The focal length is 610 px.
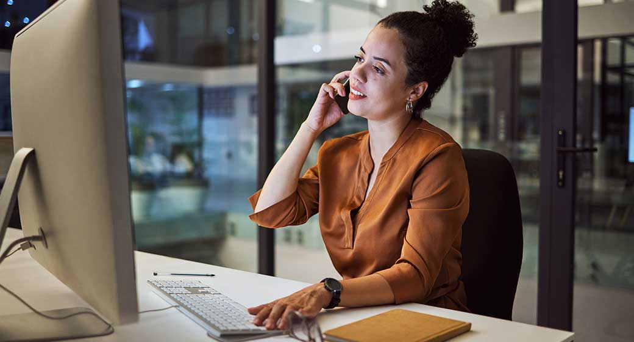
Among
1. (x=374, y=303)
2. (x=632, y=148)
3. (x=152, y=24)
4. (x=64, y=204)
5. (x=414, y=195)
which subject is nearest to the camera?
(x=64, y=204)

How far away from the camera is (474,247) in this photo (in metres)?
1.68

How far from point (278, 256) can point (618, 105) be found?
1.96 m

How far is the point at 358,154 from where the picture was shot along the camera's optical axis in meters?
1.74

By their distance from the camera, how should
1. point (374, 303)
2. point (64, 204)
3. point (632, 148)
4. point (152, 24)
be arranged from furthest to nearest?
point (152, 24)
point (632, 148)
point (374, 303)
point (64, 204)

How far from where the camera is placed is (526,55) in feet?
8.80

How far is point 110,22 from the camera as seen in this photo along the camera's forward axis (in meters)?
0.80

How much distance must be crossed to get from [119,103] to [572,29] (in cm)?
217

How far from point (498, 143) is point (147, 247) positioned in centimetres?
272

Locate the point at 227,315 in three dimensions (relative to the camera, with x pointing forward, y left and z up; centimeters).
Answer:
(112, 17, -27)

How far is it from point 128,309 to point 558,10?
2.25 metres

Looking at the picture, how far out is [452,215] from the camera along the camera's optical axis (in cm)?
144

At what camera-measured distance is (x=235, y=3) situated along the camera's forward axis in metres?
4.03

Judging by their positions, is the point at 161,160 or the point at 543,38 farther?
the point at 161,160

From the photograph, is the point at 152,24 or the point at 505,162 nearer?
the point at 505,162

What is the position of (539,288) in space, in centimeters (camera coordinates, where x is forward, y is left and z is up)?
(260, -96, -50)

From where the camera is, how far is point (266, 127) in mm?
3459

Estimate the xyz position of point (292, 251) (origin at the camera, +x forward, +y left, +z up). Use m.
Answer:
(3.51, 0.14, -0.46)

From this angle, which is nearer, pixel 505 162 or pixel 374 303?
pixel 374 303

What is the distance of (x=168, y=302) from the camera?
1262 mm

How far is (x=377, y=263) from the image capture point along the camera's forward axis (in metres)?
1.55

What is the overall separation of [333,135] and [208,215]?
147 cm

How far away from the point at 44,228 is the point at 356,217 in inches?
31.7
